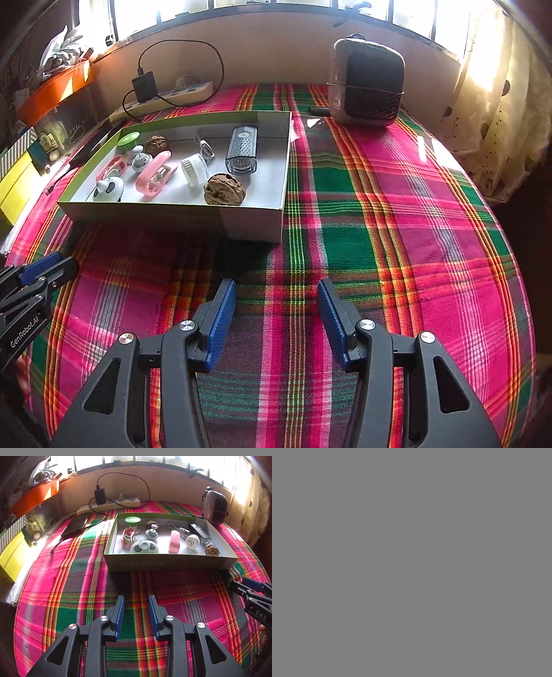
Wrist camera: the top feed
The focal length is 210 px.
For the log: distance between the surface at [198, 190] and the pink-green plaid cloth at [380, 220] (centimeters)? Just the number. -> 15.8
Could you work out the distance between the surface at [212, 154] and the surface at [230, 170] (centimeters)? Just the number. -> 4.1
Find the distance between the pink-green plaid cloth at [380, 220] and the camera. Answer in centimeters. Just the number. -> 15.8
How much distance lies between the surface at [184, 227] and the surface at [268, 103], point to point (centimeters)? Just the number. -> 29.1
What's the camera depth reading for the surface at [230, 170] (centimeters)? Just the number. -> 18.1
